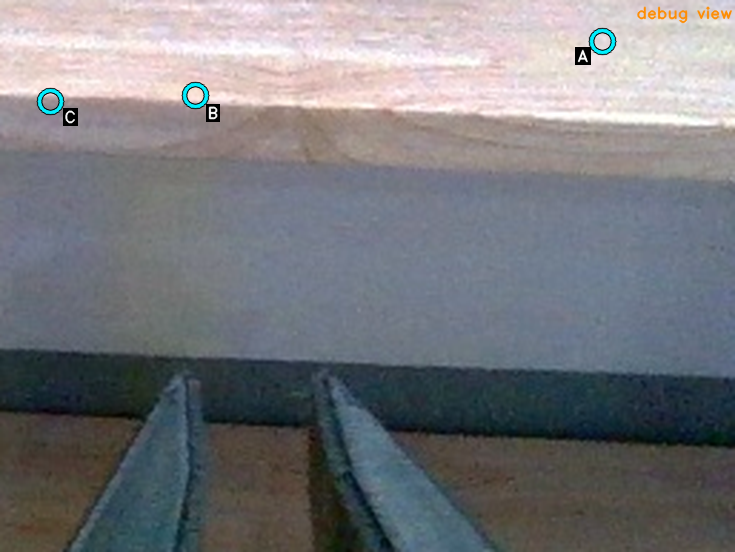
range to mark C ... 10.2 in
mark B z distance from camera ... 10.4 in
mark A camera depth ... 12.3 in
